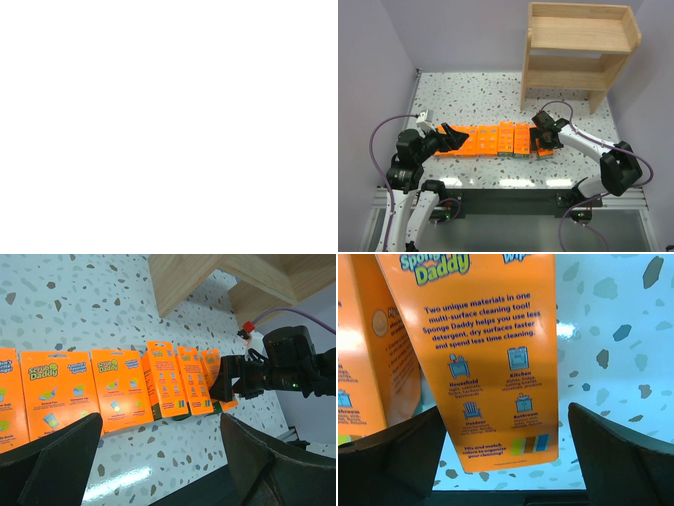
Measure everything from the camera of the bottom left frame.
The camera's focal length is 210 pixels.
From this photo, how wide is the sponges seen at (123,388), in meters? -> The sponges seen at (123,388): about 0.099 meters.
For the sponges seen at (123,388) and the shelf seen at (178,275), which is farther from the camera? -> It would be the shelf.
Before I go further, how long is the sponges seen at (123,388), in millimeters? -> About 152 millimeters, I think.
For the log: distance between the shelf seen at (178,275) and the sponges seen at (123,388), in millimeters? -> About 311 millimeters.
